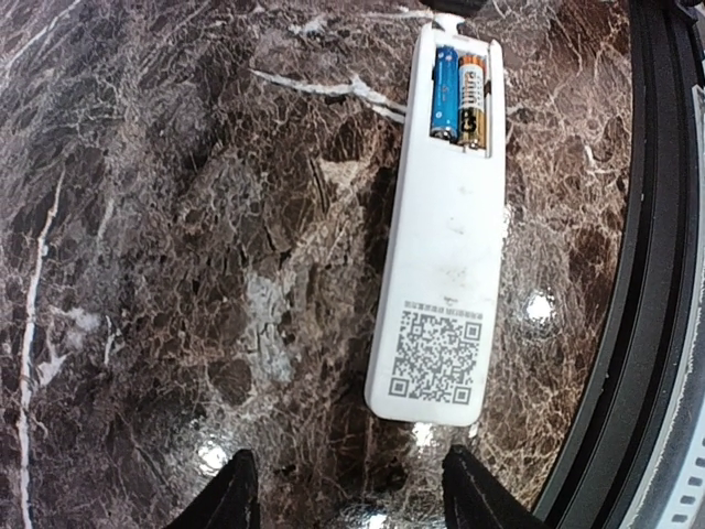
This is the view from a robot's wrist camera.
Left of the end effector or right of it, where's the battery located at (444,118)? -> right
How far do you have to raise or lower the gripper, in its own frame, to point straight at the battery located at (444,118)? -> up by 84mm
